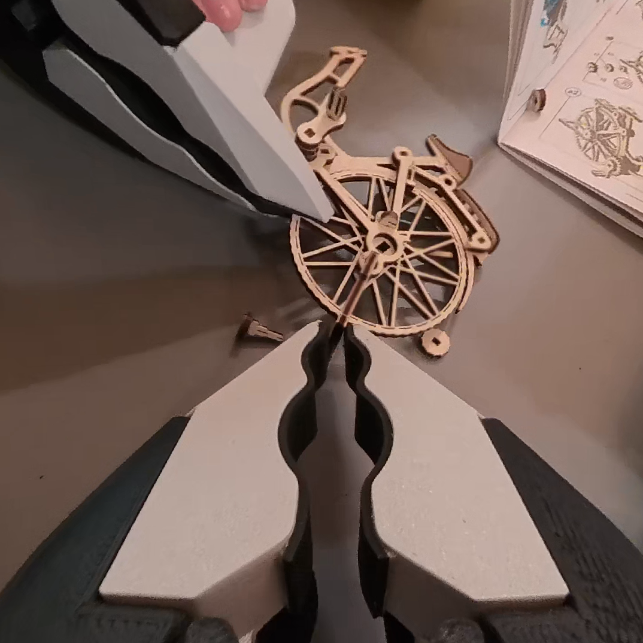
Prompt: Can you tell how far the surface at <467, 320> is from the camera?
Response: 0.18 m

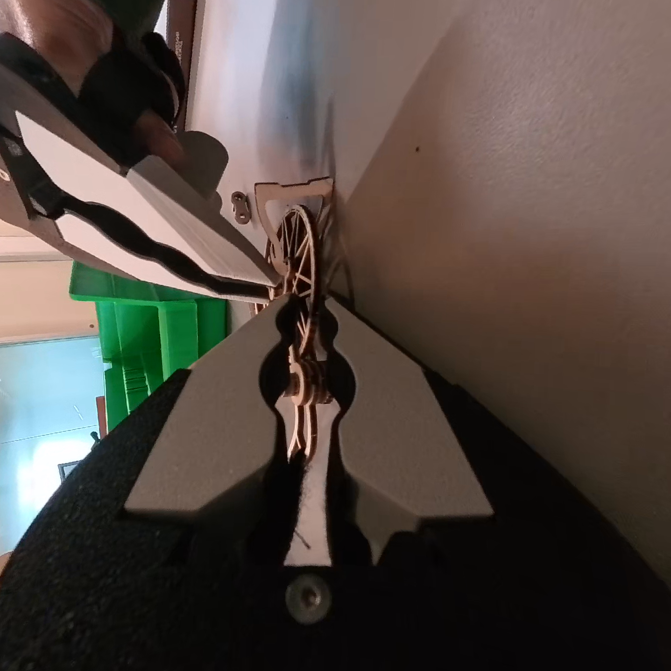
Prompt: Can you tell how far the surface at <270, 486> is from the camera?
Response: 0.07 m

